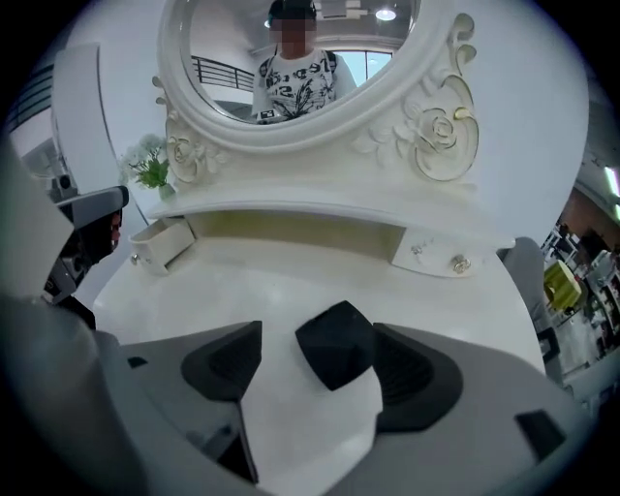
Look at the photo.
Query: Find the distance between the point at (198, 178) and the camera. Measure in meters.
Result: 0.288 meters, roughly.
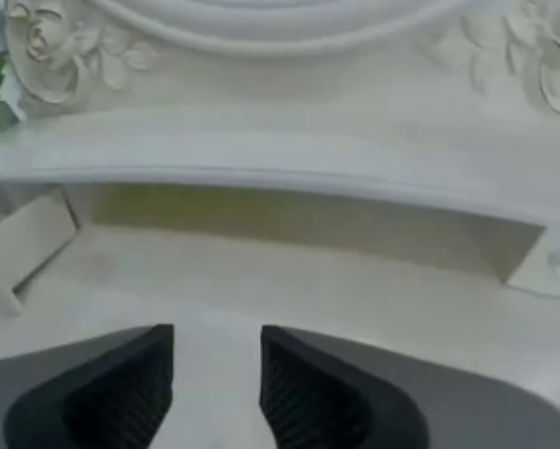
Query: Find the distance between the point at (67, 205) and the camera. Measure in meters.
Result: 0.222 meters, roughly.
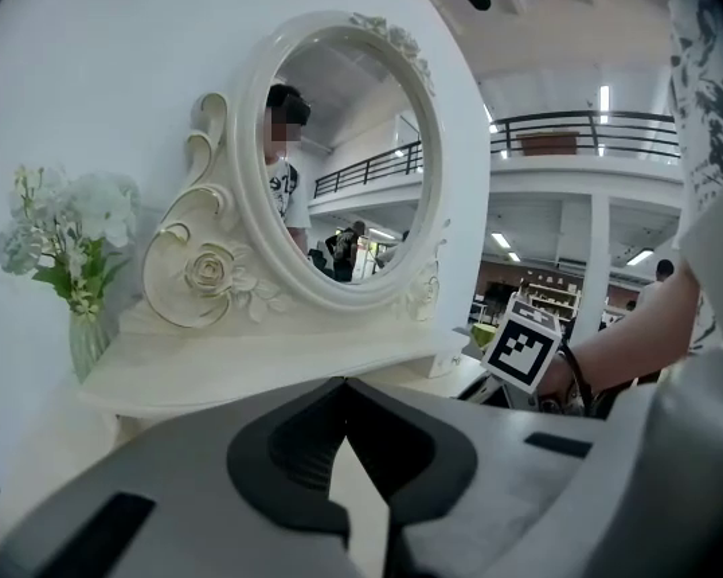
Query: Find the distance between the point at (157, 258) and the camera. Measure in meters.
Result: 0.172 meters, roughly.
